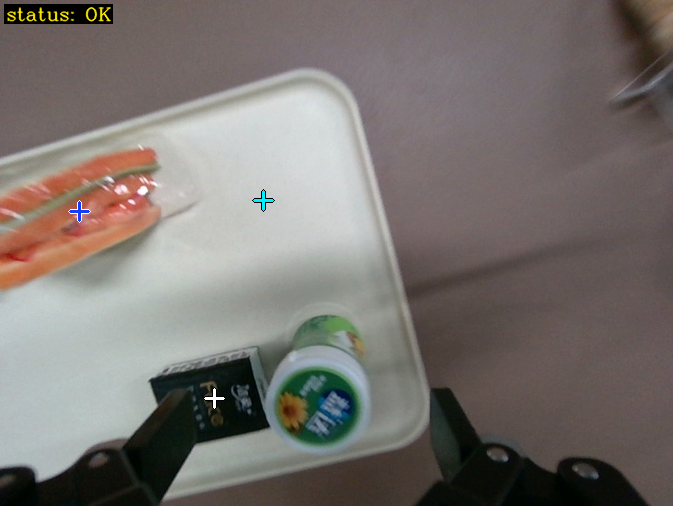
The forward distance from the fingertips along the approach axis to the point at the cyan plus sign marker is 5.3 inches.
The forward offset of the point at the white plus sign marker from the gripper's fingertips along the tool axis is 4.3 inches.
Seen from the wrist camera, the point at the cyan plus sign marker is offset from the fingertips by 1.8 inches left.
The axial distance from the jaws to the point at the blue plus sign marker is 3.0 inches.
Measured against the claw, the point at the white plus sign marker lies left.
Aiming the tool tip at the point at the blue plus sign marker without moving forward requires 5.3 inches left and 2.7 inches up.
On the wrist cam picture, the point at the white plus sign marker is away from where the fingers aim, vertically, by 2.3 inches down.
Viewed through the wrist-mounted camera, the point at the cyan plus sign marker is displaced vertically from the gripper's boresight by 2.9 inches up.
